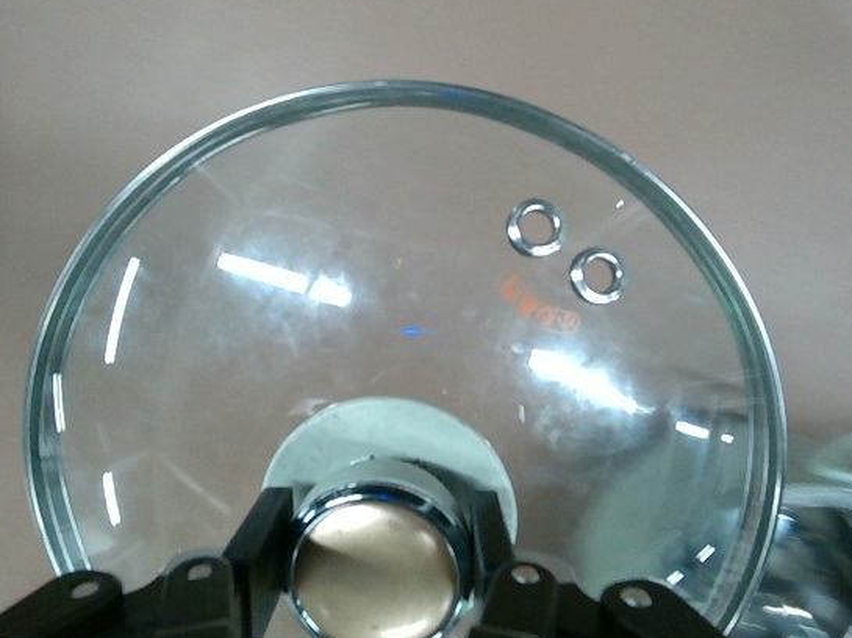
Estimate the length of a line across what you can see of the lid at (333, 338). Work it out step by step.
Real span ≈ 24.3 cm
Edges: (45, 319), (775, 369)
Span in pixels = sqrt((775 - 45)^2 + (369 - 319)^2) = 732 px
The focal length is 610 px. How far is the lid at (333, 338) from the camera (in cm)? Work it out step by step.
Depth = focal length * real span / span in pixels = 610 * 24.3 / 732 = 20.2 cm
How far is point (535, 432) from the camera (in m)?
0.236
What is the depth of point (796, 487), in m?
0.397
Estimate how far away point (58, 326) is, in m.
0.203
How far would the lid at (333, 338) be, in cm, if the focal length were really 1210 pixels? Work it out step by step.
Depth = focal length * real span / span in pixels = 1210 * 24.3 / 732 = 40.2 cm
